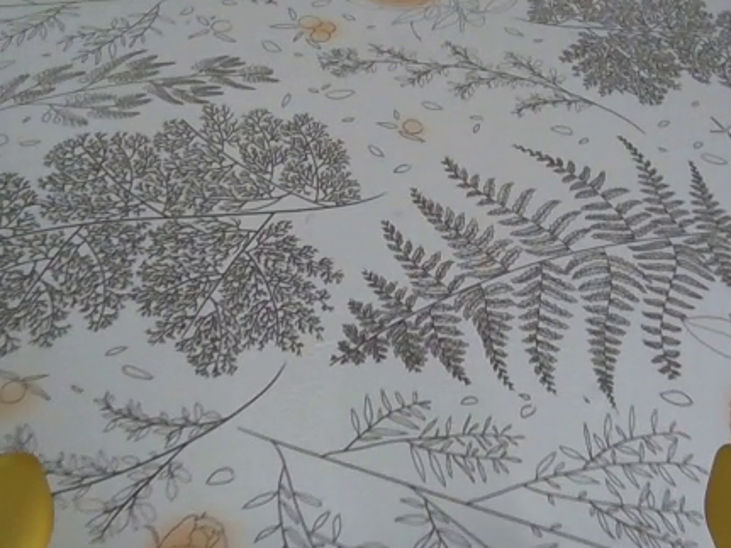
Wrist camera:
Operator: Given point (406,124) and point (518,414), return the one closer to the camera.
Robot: Point (518,414), it seems.
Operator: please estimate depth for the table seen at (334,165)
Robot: Close to 23.6 centimeters.
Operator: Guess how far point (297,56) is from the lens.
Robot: It's about 26.5 centimeters away.
